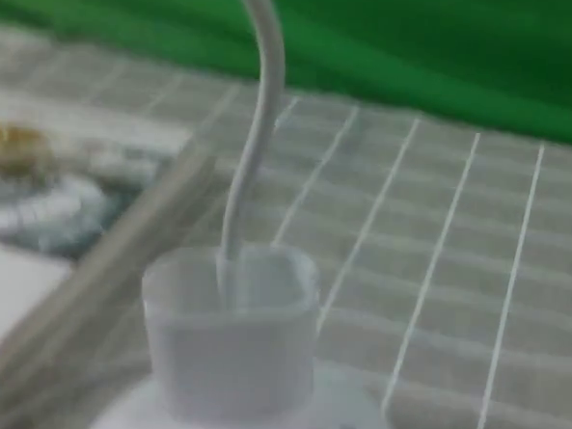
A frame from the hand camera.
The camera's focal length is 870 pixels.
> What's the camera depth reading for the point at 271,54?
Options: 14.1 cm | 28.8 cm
28.8 cm
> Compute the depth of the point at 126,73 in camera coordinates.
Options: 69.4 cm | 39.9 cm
69.4 cm
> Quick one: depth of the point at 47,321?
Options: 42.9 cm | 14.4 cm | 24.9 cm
42.9 cm
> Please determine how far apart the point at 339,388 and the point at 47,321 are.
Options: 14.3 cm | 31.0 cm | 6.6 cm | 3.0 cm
14.3 cm
